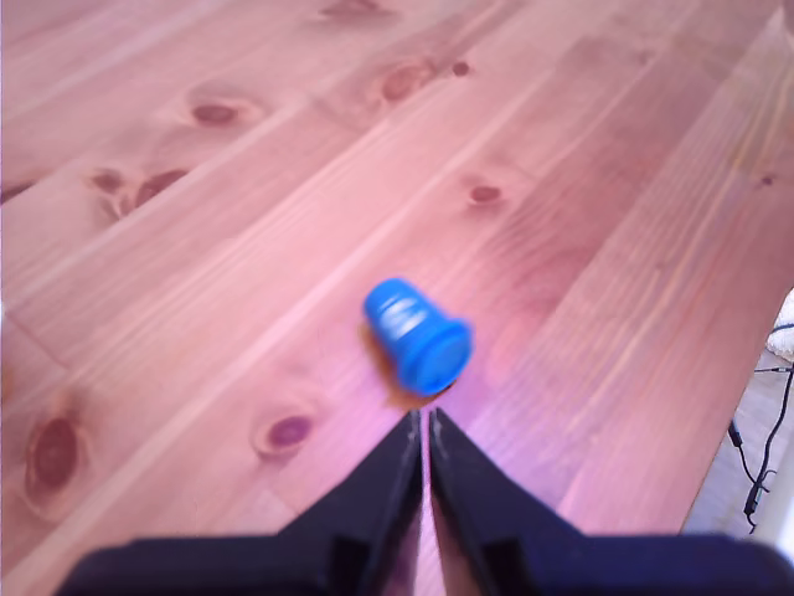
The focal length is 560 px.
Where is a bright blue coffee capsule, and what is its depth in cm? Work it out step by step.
Location: (428, 344)
Edge pixels: (365, 305), (461, 372)
Size in pixels = sqrt((461 - 365)^2 + (372 - 305)^2) = 117 px
Actual size ≈ 4.8 cm
Depth = focal length * actual size / size in pixels = 560 * 4.8 / 117 = 23.0 cm
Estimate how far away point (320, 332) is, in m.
0.243
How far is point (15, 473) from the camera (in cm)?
20.2
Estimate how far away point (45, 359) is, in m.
0.225
